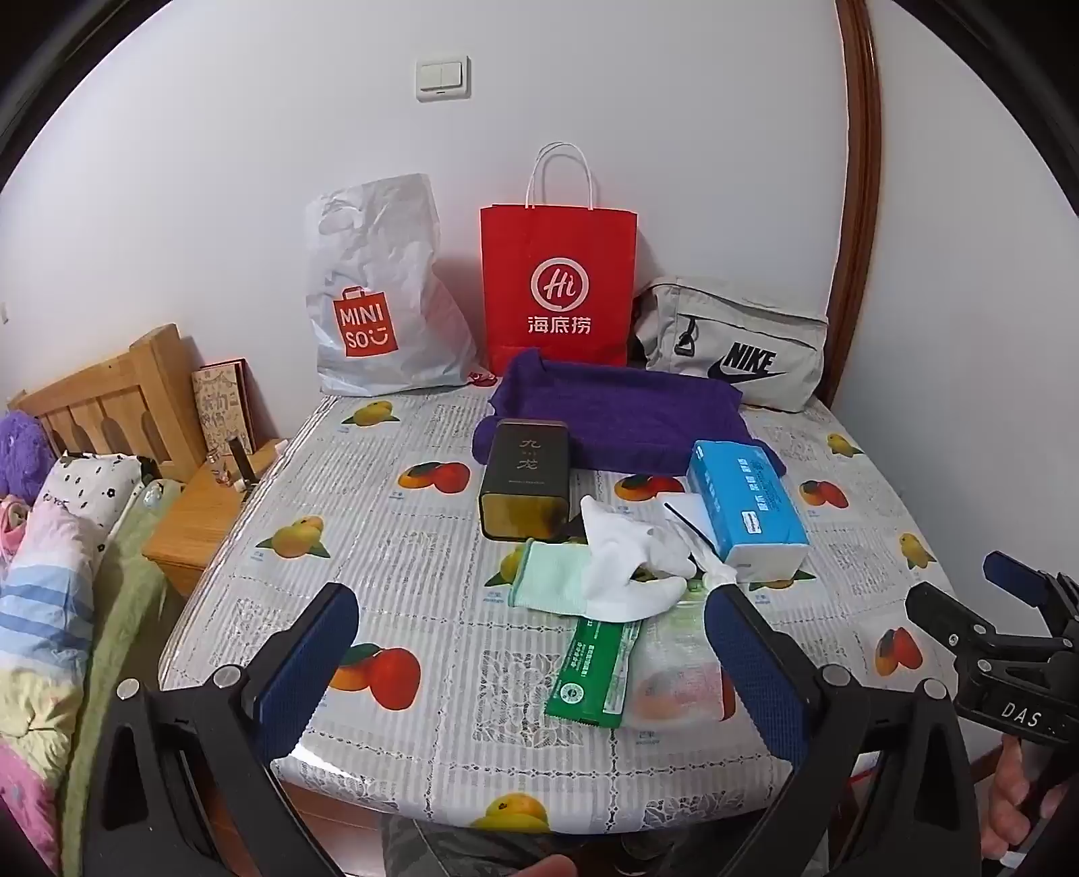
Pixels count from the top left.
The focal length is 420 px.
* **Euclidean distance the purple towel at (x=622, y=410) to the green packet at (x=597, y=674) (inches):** 15.5
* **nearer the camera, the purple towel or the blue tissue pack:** blue tissue pack
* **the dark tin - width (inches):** 3.1
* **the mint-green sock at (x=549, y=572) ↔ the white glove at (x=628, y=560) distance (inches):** 2.8
